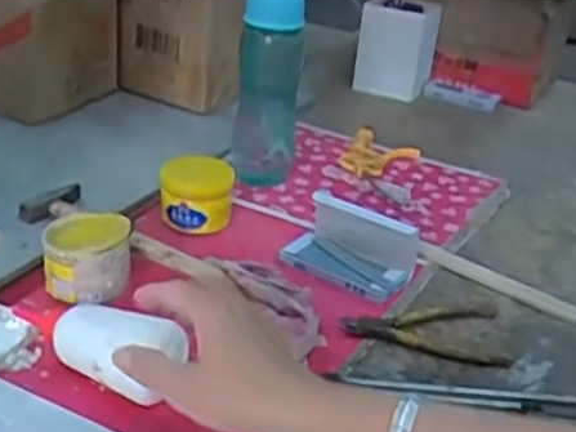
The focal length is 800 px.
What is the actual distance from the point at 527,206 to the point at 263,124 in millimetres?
355

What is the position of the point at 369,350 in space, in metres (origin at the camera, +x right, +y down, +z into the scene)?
(0.072, 0.118, 0.704)

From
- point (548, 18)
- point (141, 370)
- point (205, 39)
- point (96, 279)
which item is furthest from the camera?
point (548, 18)

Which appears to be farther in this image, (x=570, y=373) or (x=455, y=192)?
(x=455, y=192)

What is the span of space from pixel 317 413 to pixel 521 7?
1138 mm

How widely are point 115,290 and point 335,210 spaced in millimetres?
242

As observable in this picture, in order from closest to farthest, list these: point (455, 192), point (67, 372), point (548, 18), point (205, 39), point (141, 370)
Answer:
point (141, 370) < point (67, 372) < point (455, 192) < point (205, 39) < point (548, 18)

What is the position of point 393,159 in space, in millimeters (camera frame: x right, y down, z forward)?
(145, -78, 1094)

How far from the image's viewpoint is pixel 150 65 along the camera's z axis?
48.52 inches

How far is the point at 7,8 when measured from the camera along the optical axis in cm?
104.2

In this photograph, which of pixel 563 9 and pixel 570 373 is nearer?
pixel 570 373

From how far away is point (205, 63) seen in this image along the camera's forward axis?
119.5 cm

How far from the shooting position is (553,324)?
0.758 meters

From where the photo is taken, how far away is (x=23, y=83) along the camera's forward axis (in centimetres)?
110.0

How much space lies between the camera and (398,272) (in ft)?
2.639

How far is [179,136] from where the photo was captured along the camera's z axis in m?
1.029

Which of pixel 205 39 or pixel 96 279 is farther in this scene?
pixel 205 39

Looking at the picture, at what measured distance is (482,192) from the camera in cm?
103.0

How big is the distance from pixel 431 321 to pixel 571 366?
13.1 centimetres

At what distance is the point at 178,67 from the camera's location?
3.985ft

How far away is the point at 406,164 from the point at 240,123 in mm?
236

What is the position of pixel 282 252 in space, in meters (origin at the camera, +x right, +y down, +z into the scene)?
(-0.005, 0.038, 0.833)

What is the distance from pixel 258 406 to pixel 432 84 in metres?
1.076
